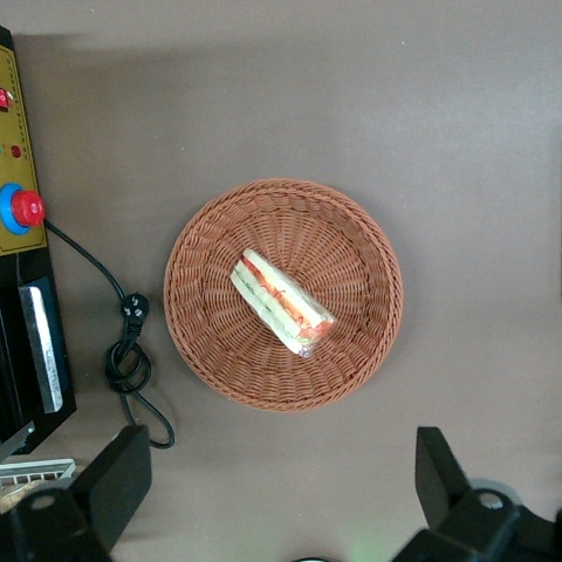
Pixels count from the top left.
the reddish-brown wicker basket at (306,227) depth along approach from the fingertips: 43.1 cm
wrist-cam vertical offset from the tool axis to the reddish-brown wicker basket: up 5.8 cm
